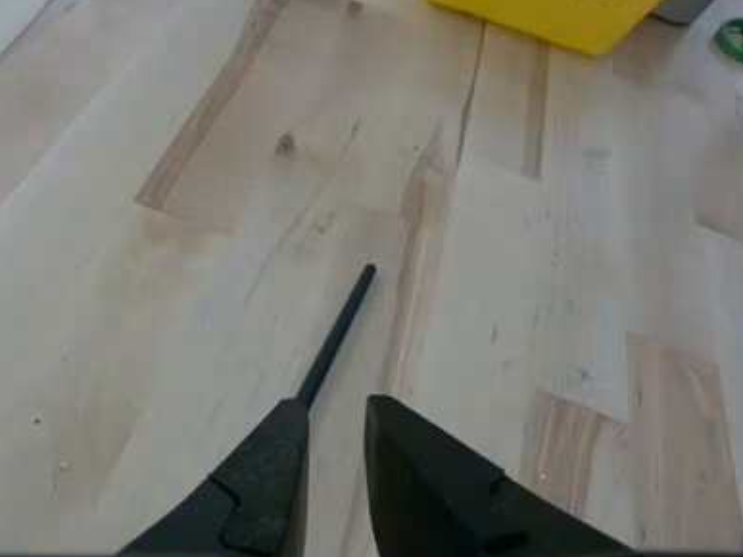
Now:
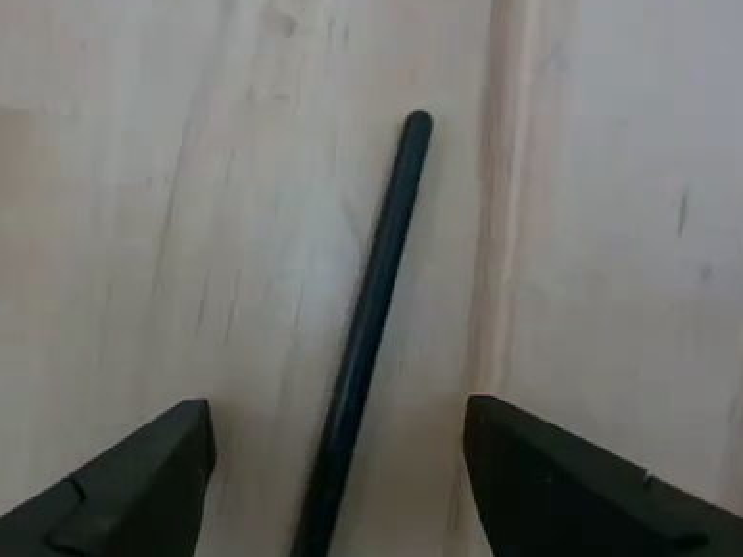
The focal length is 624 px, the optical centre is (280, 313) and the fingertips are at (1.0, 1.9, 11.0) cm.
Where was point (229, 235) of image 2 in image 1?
[272, 309]
